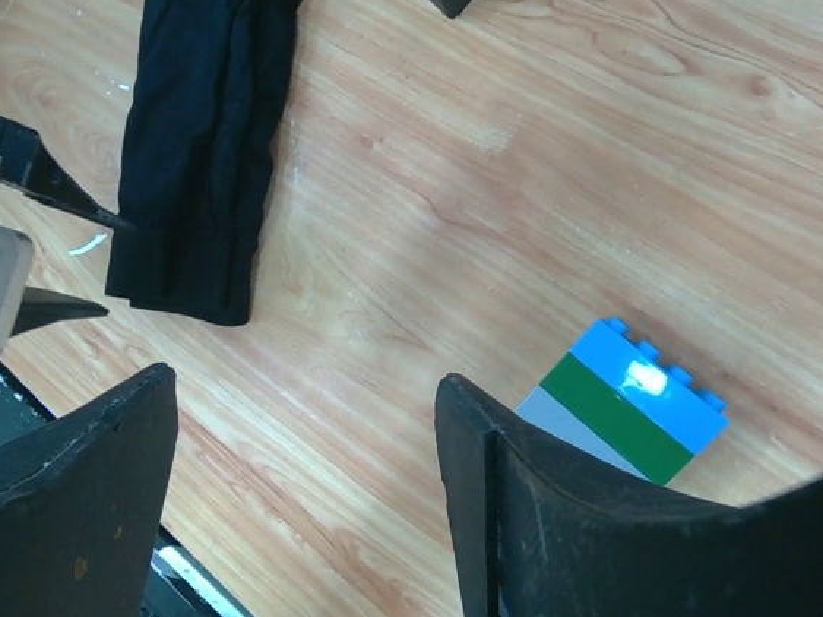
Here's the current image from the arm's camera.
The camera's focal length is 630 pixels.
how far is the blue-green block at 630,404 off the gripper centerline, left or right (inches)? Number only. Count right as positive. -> +5.2
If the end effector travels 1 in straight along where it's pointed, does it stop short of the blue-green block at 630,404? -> Yes.
